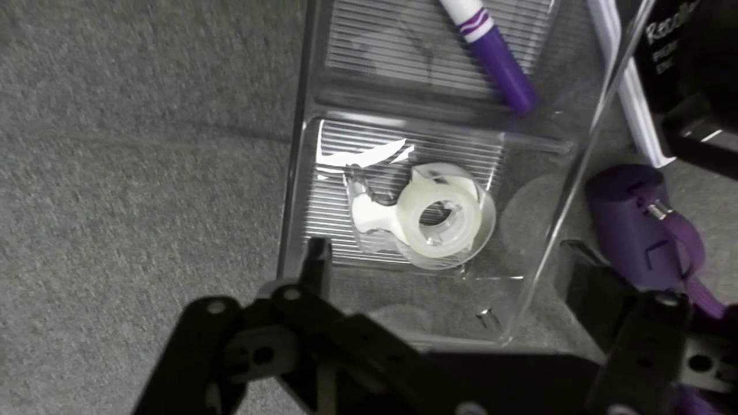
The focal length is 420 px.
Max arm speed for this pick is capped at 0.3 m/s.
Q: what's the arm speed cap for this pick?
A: 0.3 m/s
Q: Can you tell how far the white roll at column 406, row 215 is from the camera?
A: Maybe 252 millimetres.
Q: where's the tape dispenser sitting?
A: The tape dispenser is in a compartment of the clear tray, next to the compartment with the purple marker.
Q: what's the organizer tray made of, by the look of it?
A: clear plastic
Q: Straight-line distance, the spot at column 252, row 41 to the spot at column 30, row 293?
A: Roughly 199 millimetres.
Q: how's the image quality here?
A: dim, grainy and a bit soft
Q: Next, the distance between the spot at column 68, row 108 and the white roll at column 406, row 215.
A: They're about 185 millimetres apart.
